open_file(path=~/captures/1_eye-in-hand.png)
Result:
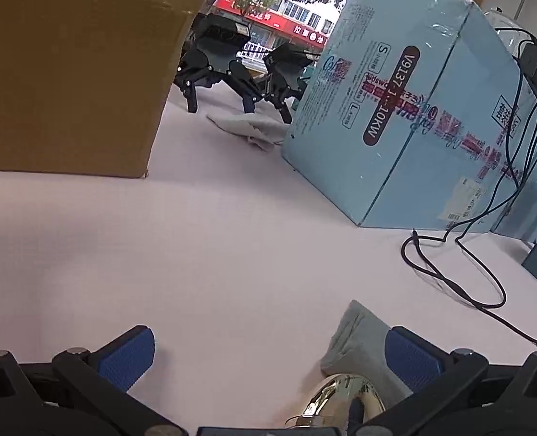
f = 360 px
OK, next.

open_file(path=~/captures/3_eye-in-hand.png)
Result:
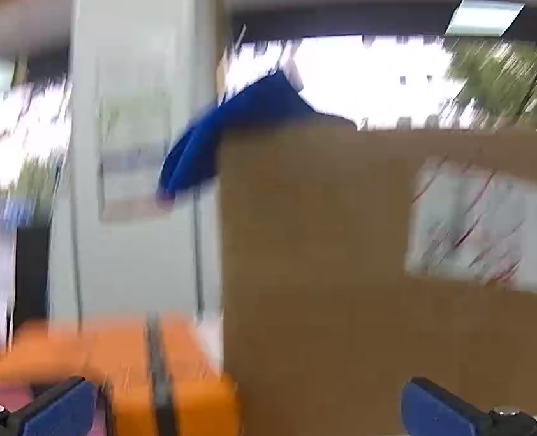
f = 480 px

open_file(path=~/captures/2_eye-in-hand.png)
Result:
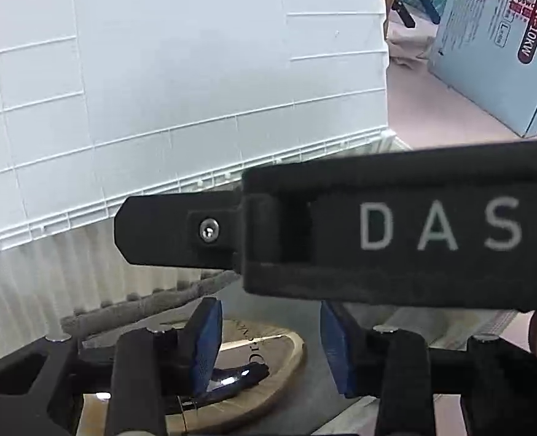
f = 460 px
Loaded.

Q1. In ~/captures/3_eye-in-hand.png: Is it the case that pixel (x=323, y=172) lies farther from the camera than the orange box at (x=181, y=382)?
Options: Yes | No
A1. Yes

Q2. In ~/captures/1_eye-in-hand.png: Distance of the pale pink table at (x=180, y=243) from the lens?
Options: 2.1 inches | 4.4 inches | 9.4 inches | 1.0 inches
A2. 9.4 inches

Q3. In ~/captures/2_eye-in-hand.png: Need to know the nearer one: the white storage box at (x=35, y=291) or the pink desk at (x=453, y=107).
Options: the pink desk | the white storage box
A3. the white storage box

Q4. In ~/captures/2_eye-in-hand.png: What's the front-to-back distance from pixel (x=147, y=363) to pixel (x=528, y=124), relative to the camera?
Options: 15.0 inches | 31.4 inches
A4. 15.0 inches

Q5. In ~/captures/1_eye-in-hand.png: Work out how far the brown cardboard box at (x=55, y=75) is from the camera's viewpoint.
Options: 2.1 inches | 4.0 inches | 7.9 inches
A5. 7.9 inches

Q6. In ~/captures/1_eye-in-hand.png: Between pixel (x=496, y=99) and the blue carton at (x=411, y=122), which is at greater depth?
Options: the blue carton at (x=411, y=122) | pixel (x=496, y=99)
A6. pixel (x=496, y=99)

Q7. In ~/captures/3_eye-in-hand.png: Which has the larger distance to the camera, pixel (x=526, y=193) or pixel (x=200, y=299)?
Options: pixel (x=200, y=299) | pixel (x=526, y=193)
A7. pixel (x=200, y=299)

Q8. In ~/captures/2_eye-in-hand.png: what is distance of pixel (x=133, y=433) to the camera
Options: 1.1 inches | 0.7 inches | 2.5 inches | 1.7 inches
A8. 2.5 inches

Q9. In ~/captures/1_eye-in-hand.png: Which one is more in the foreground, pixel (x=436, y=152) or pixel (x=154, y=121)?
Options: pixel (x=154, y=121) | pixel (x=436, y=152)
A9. pixel (x=154, y=121)

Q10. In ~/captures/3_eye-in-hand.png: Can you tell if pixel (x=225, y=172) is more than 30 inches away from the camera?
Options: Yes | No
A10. No

